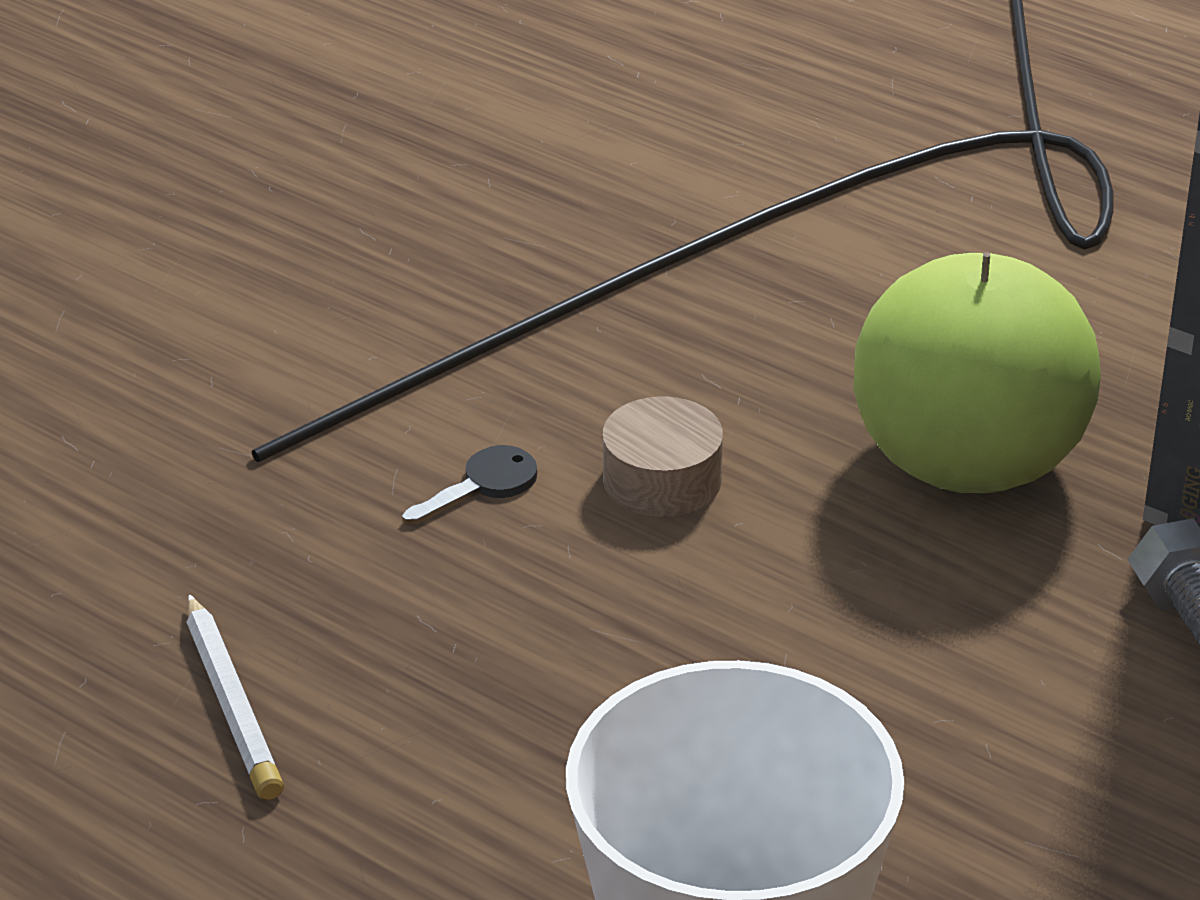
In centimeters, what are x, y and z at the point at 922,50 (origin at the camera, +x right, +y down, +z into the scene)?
(13.6, -16.8, 120.8)

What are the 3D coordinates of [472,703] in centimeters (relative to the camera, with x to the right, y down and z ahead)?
(-4.0, 7.9, 89.7)

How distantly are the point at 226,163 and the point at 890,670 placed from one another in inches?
15.15

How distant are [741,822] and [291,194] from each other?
0.407m

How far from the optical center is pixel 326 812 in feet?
2.821

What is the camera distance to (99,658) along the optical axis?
915mm

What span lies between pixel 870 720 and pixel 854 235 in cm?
36.3

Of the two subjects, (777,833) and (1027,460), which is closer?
(777,833)

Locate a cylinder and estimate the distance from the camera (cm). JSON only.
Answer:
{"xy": [662, 456], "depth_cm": 96.1}

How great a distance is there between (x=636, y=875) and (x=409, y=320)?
1.225ft

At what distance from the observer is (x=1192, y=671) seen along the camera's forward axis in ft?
2.969

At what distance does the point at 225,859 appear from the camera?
845mm

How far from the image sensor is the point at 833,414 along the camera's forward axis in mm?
1011

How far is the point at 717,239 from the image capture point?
1092mm

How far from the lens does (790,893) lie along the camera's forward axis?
723 mm

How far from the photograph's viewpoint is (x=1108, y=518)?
96.5 centimetres

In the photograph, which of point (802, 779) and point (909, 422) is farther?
point (909, 422)

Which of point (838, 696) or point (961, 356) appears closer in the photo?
point (838, 696)
